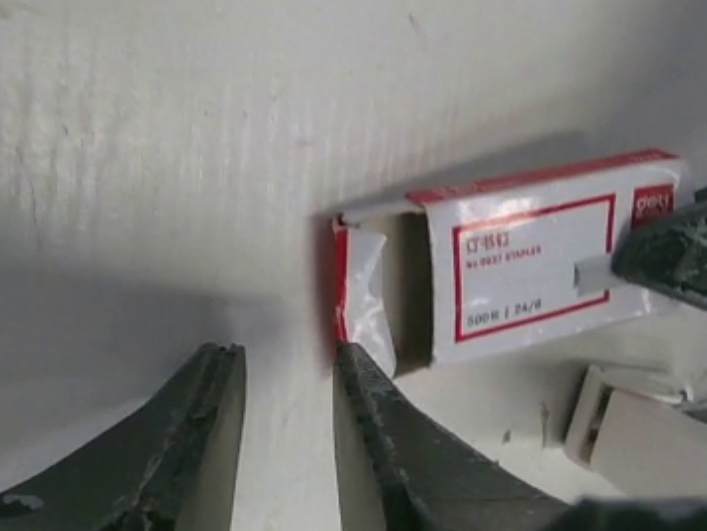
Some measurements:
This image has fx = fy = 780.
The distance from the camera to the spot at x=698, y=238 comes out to 18.1 centimetres.
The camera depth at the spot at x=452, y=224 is 16.2 centimetres.
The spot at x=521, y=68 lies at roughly 18.6 centimetres from the camera.
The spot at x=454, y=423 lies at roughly 20.3 centimetres from the camera.
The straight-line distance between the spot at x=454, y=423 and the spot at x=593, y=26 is 10.6 centimetres.
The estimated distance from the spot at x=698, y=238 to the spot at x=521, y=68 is 5.5 centimetres.
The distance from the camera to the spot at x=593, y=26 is 19.9 centimetres.
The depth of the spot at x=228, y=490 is 13.1 centimetres.
